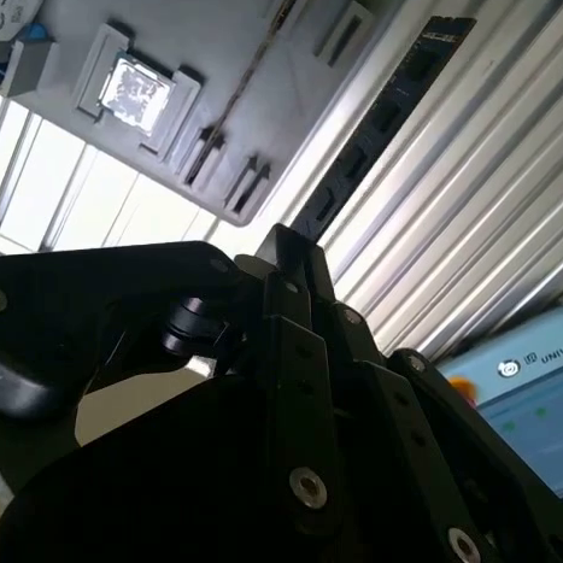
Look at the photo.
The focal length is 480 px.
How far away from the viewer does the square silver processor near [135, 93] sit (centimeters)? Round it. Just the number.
29

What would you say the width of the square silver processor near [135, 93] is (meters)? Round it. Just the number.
0.04

